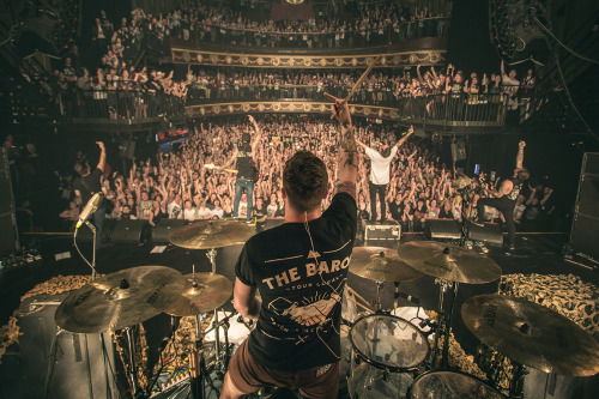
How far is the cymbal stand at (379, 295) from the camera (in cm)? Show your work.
Edge pixels: (379, 282), (379, 312)
Actual size parallel to the image plane ≈ 32.2 cm
Size in pixels = 312 - 282 = 30 px
Focal length ≈ 320 px
Distance from the camera = focal length · actual size / size in pixels = 320 · 32.2 / 30 = 343.5 cm
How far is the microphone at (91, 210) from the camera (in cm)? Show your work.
Edge pixels: (103, 193), (75, 225)
Actual size parallel to the image plane ≈ 35.3 cm
Size in pixels = √((103 - 75)² + (225 - 193)²) = 43 px
Distance from the camera = focal length · actual size / size in pixels = 320 · 35.3 / 43 = 262.7 cm
